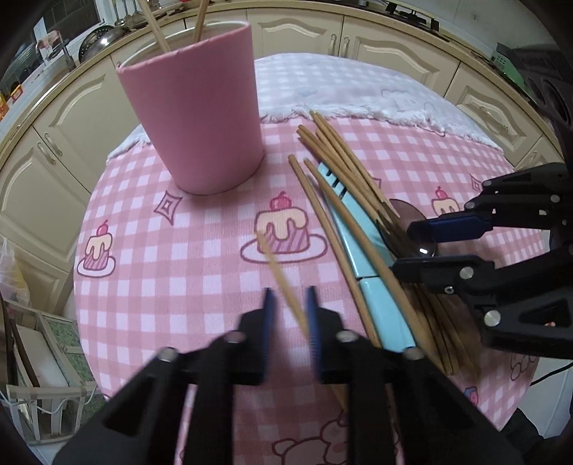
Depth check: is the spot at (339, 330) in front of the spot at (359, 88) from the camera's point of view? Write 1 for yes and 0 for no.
1
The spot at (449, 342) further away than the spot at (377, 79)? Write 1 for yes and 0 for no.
0
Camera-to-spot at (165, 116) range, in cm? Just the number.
8.8
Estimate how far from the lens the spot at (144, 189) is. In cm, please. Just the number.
15.8
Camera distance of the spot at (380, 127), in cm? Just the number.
19.3
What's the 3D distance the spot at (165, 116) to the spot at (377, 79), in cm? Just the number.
30.4
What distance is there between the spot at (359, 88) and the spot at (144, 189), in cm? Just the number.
27.0
